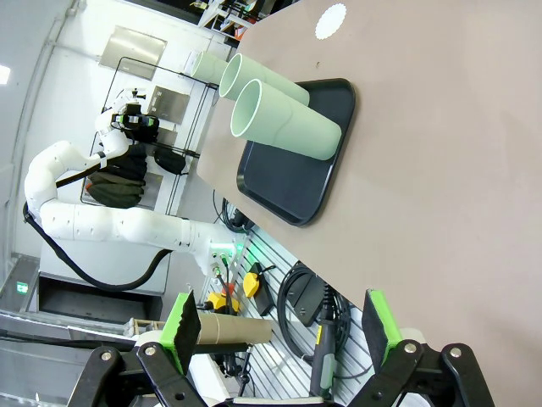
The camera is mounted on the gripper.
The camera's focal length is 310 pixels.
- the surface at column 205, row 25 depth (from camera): 129.8 inches
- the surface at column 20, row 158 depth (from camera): 122.8 inches
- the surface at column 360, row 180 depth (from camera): 16.6 inches
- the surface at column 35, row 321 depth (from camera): 102.8 inches
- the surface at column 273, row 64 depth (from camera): 28.9 inches
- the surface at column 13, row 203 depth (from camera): 130.2 inches
